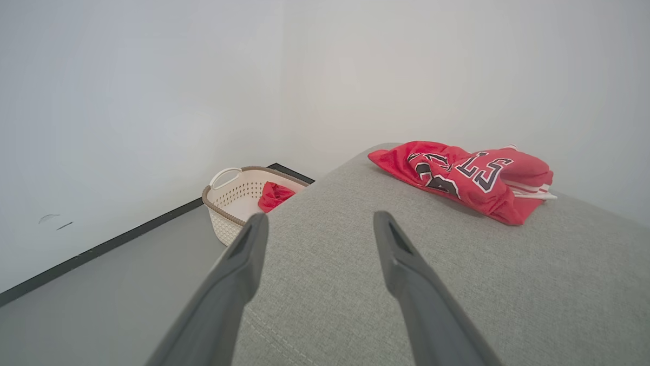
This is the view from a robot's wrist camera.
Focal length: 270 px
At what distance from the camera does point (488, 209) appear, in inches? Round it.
About 13 in

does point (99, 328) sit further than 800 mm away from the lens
No

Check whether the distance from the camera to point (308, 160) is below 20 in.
No

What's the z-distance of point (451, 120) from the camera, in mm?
About 688 mm

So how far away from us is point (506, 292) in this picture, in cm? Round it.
About 26 cm

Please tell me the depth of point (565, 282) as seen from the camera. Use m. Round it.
About 0.27 m

